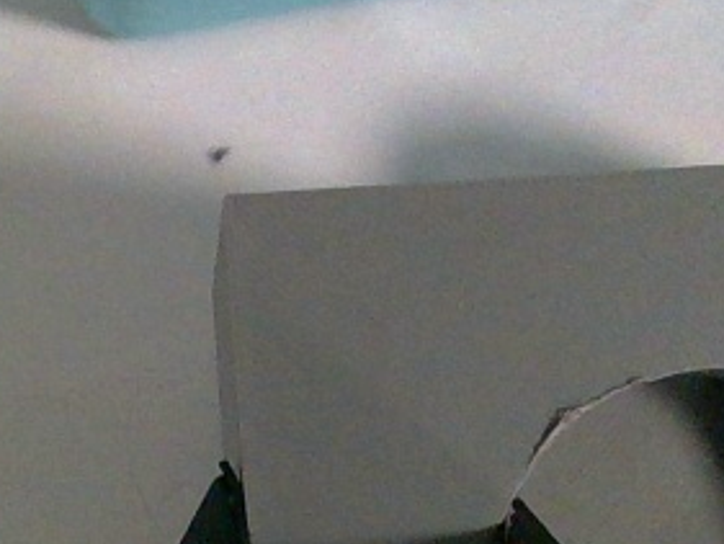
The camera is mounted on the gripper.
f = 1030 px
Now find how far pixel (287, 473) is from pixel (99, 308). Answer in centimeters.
12.2 cm.
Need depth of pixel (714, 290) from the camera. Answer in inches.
3.9 in.
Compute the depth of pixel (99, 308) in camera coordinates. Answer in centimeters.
20.3 cm.
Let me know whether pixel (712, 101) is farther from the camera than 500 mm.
No.
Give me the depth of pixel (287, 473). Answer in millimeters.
90 mm.
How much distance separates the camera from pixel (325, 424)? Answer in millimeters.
91 mm.
